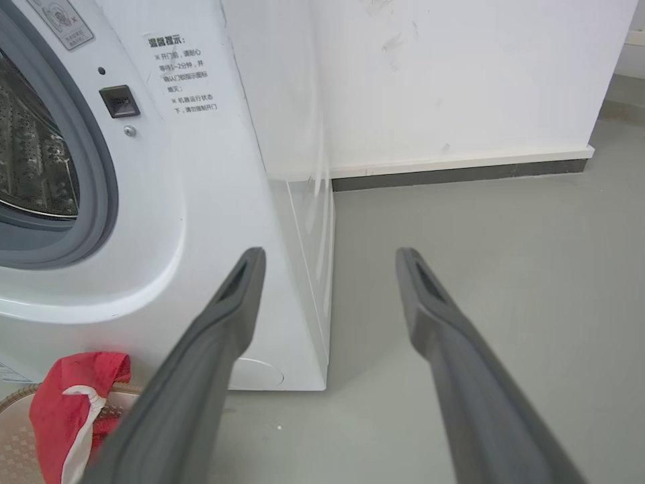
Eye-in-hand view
How far is point (25, 158) from where the picture was taken in mm? Answer: 595 mm
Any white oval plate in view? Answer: no
dist the white wall at (468, 81) to point (89, 273) in mm? Write 'null' for anything that's not in the picture. Answer: 814 mm
